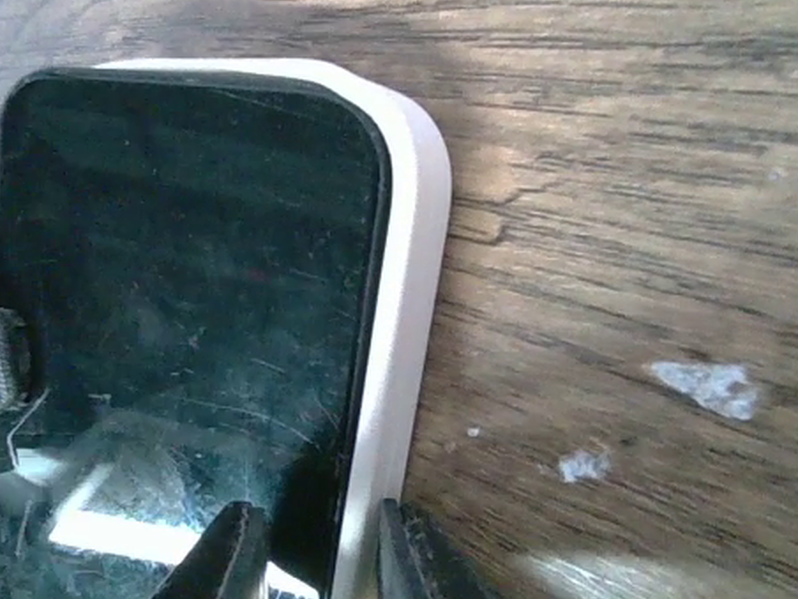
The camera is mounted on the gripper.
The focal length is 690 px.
### how much do i slide the jaws over and up or down so they're lined up on the phone seen at <218, 232>
(in cm) Round it.
1 cm to the left / 4 cm up

### How far must you still advance to be level with the phone seen at <218, 232> in cm? Round it.
2 cm

